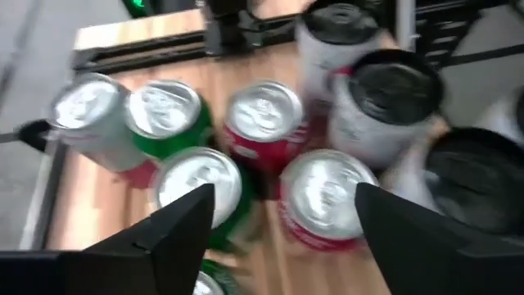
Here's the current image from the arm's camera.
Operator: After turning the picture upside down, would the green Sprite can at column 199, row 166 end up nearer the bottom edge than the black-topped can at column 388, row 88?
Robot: no
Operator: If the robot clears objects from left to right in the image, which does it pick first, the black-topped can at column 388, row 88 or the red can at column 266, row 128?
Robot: the red can
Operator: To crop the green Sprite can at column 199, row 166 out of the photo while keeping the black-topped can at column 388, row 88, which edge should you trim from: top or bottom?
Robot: bottom
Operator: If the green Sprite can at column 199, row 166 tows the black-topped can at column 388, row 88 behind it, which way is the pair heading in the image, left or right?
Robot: left
